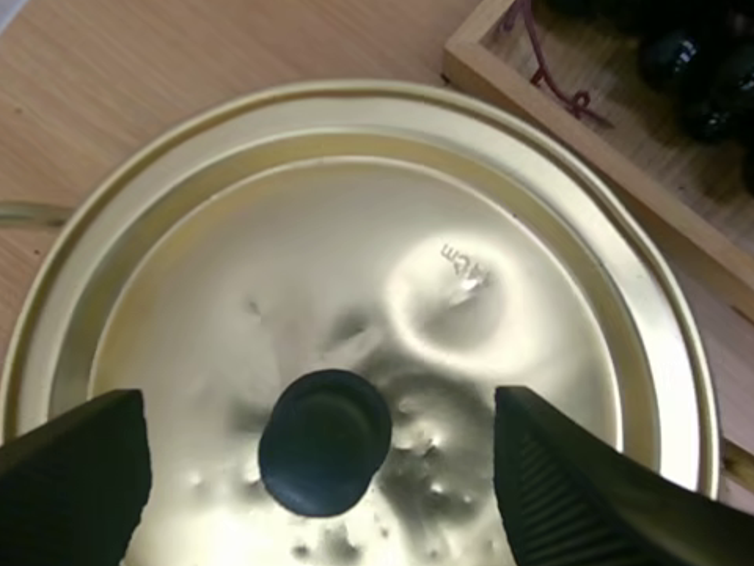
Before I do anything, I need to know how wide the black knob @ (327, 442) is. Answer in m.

0.025 m

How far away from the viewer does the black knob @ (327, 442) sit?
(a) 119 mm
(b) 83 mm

(a) 119 mm

